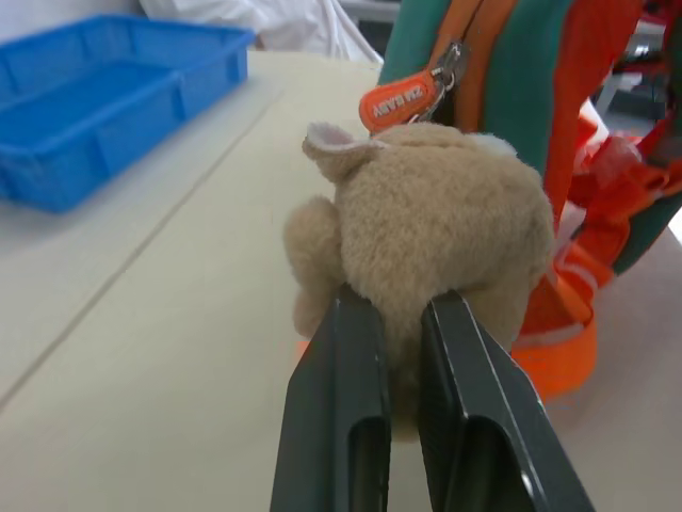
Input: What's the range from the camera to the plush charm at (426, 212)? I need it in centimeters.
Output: about 8.3 centimeters
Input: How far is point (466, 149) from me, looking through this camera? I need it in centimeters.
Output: about 9.3 centimeters
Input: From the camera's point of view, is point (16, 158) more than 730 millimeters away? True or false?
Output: false
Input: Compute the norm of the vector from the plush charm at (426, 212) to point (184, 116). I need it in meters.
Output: about 0.424 meters
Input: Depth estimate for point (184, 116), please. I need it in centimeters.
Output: about 43.9 centimeters
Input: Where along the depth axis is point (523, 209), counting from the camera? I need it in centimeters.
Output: about 9.1 centimeters
